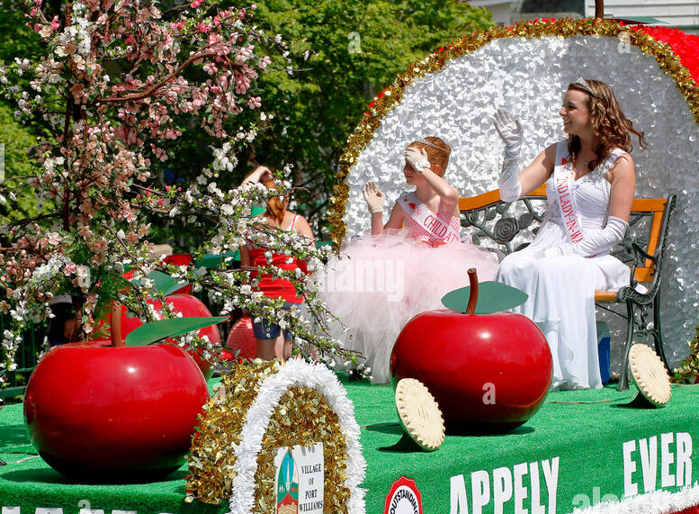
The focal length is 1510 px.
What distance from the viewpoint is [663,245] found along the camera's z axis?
839cm

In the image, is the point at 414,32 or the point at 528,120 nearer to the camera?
the point at 528,120

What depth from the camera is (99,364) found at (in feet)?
16.8

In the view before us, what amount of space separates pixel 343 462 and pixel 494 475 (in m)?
0.85

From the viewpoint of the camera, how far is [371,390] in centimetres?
827

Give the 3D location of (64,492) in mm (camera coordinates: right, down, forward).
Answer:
(-925, 764, 4863)

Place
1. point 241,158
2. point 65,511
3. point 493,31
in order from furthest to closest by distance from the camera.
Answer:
1. point 241,158
2. point 493,31
3. point 65,511

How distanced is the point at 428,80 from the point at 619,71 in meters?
1.51

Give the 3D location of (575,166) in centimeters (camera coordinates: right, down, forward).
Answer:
(131, -53, 877)

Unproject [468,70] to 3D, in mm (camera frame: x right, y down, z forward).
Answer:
(808, -1266, 10316)

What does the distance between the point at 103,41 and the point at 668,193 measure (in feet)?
12.6

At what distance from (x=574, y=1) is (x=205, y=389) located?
30.4m

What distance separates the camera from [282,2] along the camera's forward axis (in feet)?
45.4

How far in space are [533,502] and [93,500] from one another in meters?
1.83

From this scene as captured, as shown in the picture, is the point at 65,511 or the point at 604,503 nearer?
the point at 65,511

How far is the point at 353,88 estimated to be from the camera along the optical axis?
1544 centimetres

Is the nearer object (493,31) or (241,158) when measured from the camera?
(493,31)

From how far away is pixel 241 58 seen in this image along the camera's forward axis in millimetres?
6130

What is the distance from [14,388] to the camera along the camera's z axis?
9.61m

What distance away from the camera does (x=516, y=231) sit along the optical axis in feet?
33.2

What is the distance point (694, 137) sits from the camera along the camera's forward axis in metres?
8.23

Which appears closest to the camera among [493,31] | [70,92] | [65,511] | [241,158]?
[65,511]

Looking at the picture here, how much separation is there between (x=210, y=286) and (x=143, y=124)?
71 centimetres
